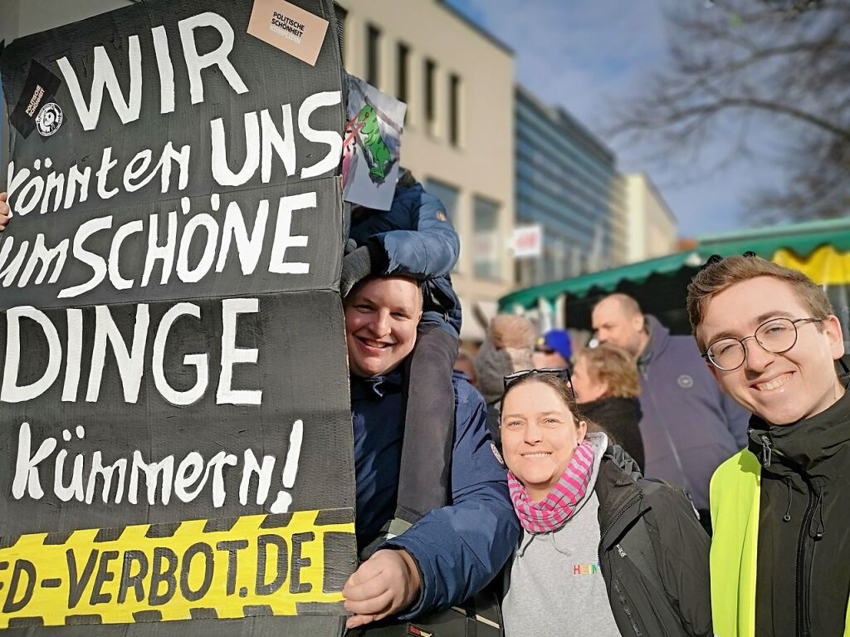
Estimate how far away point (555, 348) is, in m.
5.336
